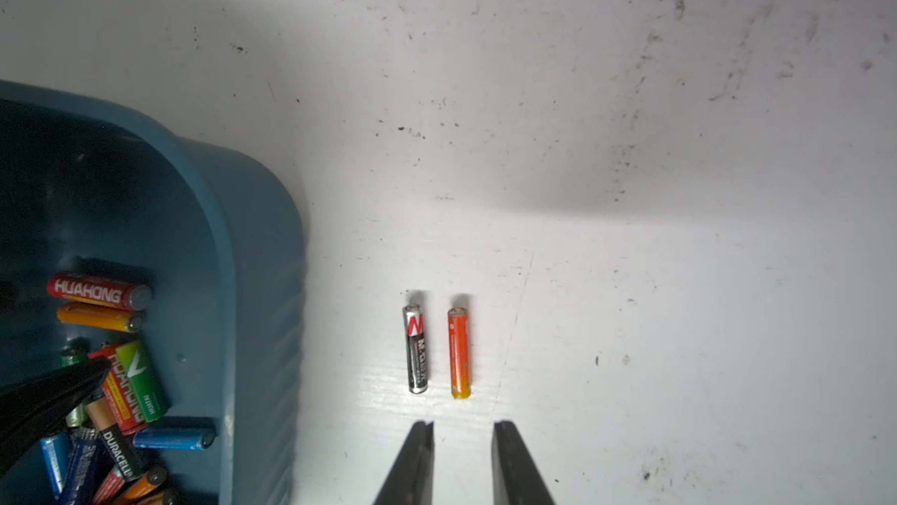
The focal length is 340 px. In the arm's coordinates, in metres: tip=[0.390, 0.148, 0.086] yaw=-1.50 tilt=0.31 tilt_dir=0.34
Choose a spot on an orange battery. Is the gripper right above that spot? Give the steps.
Orange battery: pixel (459, 314)
Where the gripper would land: (468, 333)
Error right in the picture ≈ -0.004 m
Error up in the picture ≈ 0.010 m
Picture right, in the arm's axes = (cos(yaw), sin(yaw)) = (cos(-1.50), sin(-1.50)) = (0.071, -0.997)
Picture up, in the arm's axes = (-sin(yaw), cos(yaw)) = (0.997, 0.071)
Move = error right × picture right + error up × picture up = -0.004 × (0.071, -0.997) + 0.010 × (0.997, 0.071) = (0.010, 0.005) m
New position = tip + move = (0.390, 0.148) + (0.010, 0.005) = (0.400, 0.153) m
Length of the move = √(0.010² + 0.005²) = 0.011 m
Lined up (within 0.02 m)? 0.011 < 0.02, so yes
